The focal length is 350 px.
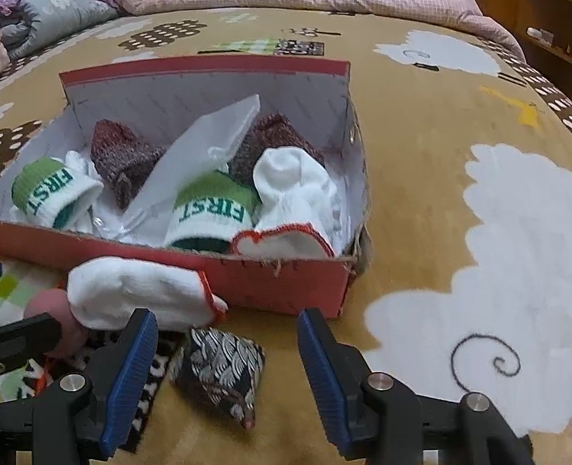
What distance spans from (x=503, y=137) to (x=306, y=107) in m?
0.27

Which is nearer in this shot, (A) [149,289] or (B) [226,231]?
(A) [149,289]

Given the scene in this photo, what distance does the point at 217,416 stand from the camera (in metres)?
0.15

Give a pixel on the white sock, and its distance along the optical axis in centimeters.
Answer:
[139,291], 14.6 centimeters

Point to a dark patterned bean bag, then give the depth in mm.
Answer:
(221, 372), 133 mm

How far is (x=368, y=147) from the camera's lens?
1.036 feet

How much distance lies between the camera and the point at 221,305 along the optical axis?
16.0 cm

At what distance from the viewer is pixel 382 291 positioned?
0.20 meters

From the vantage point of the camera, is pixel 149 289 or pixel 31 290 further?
pixel 31 290

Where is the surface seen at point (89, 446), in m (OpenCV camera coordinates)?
(-0.041, 0.049, 0.056)

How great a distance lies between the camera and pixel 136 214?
9.46 inches

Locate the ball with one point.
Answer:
(50, 305)

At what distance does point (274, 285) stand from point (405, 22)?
962mm

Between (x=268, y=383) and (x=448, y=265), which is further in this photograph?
(x=448, y=265)

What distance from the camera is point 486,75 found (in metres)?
0.52

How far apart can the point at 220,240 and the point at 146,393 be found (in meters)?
0.09

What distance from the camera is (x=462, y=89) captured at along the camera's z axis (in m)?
0.45

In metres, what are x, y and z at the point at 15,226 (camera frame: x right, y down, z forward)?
(-0.174, -0.003, 0.173)

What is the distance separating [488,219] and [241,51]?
50.0 centimetres

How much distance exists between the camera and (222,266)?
0.16 meters
